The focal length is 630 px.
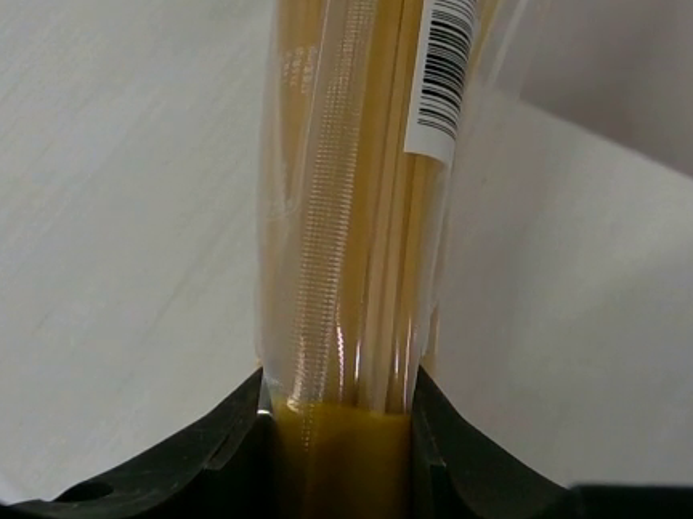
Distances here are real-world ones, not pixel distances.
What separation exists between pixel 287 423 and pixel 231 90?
160 millimetres

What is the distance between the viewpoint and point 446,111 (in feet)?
0.390

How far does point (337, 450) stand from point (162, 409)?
0.120 m

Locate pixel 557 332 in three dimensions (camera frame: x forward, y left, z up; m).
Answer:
(0.188, -0.064, -0.022)

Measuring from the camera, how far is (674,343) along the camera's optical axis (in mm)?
183

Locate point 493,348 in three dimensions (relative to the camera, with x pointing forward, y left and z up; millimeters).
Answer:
(189, -45, -27)

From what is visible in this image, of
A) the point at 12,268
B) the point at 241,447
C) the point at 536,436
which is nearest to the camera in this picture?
the point at 241,447

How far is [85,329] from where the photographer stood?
0.208 metres

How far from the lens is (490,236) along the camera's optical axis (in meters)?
0.202

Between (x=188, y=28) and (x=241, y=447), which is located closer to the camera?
(x=241, y=447)

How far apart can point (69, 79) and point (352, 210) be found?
7.14 inches

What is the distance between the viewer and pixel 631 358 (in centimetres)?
18.3

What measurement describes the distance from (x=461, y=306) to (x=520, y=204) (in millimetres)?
40

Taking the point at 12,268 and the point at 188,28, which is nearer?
the point at 12,268

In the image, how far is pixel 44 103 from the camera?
0.245 meters

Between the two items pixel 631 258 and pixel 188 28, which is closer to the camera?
pixel 631 258

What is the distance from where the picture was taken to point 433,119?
0.118 metres

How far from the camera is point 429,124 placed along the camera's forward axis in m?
0.117

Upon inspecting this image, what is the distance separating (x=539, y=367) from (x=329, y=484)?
0.346 ft

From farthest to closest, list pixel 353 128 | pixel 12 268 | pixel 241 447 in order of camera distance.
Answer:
pixel 12 268 > pixel 353 128 > pixel 241 447

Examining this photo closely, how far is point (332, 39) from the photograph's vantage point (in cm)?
12.2

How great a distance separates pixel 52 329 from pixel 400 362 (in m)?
0.147

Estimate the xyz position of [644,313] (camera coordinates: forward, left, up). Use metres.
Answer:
(0.187, -0.090, -0.016)
